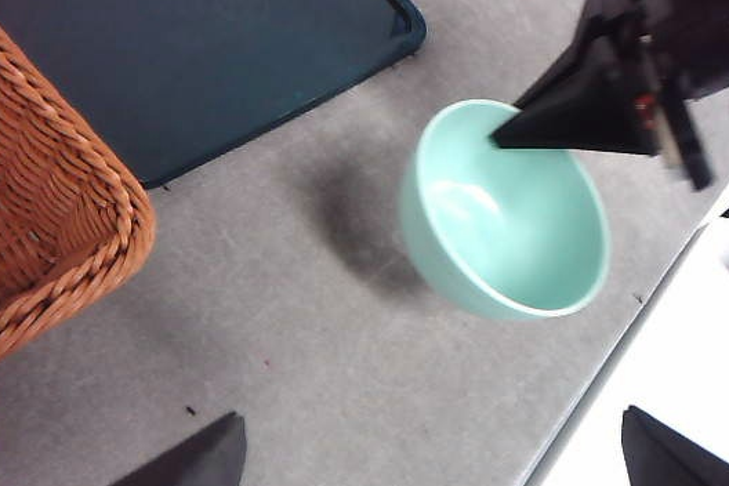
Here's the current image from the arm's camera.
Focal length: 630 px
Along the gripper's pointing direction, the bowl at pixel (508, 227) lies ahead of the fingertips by 26.3 centimeters.
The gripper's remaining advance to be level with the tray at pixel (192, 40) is 30.4 centimeters.
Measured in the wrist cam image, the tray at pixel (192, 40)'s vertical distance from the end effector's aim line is 7.1 centimeters up.
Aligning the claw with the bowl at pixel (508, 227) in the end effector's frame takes 4.4 centimeters right and 3.5 centimeters down.
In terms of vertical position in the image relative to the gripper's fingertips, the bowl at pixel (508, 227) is further up.
